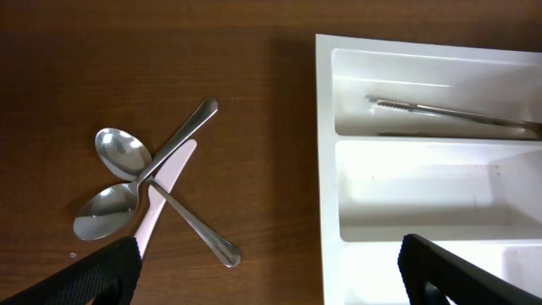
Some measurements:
How big is the sideways gap from the hand to the metal utensil seen at (124,156), and which way?
(1) 15.1 cm to the left
(2) 15.1 cm to the right
1
How big is the sideways gap from the hand to the white container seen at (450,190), and which way?
(1) 21.4 cm to the right
(2) 21.4 cm to the left
1
With 40 cm more along my pointing direction, would I still be short of the white container?
(1) Yes
(2) No
2
Ignoring left-right and up-down, how far ahead of the fingers along the tool axis is the metal utensil seen at (124,156)?
(1) 18.1 cm
(2) 33.7 cm
1
